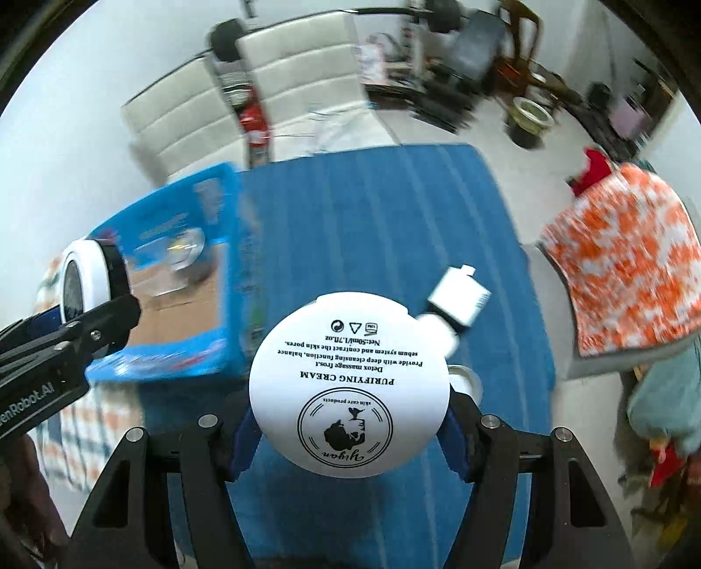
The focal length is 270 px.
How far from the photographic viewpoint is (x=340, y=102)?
2.817 feet

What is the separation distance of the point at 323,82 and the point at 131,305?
105.4cm

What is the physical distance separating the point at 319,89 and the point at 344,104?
0.395 feet

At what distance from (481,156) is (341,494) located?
21.41 inches

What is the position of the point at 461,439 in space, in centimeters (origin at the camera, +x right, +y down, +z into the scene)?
(3.5, 4.3, 6.9)

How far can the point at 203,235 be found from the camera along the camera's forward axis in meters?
0.328

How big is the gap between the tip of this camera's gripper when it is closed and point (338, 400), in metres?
0.049

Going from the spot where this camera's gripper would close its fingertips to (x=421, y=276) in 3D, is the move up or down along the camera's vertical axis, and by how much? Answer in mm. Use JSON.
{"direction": "up", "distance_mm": 63}

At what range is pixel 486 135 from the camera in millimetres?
1296

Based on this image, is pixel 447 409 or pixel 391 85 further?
pixel 391 85

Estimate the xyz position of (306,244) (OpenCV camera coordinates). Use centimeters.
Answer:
(-5.6, -7.2, 35.7)

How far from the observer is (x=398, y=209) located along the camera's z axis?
357 millimetres

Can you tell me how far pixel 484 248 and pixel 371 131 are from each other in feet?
2.301

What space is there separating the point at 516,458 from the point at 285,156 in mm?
959

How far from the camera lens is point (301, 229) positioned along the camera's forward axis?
365 millimetres

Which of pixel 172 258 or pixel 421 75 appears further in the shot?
pixel 421 75

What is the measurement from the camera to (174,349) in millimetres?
308

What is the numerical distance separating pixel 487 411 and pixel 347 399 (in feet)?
0.900

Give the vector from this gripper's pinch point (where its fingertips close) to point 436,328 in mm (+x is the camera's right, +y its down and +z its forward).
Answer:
(98, -2, 160)

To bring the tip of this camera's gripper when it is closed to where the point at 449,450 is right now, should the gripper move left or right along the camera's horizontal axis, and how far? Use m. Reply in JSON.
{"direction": "right", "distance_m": 0.033}

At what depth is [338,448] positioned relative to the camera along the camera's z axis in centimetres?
8.1

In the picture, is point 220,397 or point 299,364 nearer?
point 299,364

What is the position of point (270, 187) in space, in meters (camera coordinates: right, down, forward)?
(-0.122, -0.175, 0.394)

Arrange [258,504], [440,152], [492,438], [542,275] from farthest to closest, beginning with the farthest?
[542,275], [440,152], [258,504], [492,438]

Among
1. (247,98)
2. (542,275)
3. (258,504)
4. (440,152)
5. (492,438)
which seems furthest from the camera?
(247,98)

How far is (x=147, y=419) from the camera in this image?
1.019 feet

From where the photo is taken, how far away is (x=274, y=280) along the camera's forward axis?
348 mm
